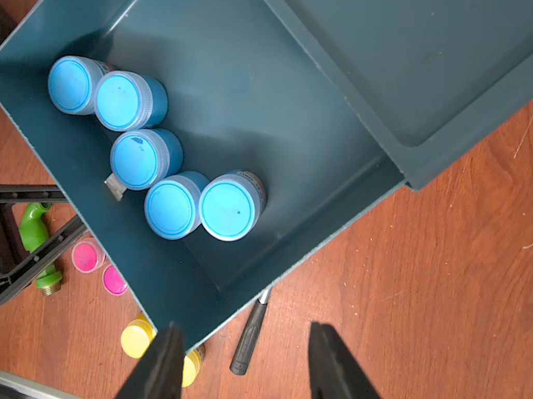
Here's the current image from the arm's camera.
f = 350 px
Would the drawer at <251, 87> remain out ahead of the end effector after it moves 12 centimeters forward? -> Yep
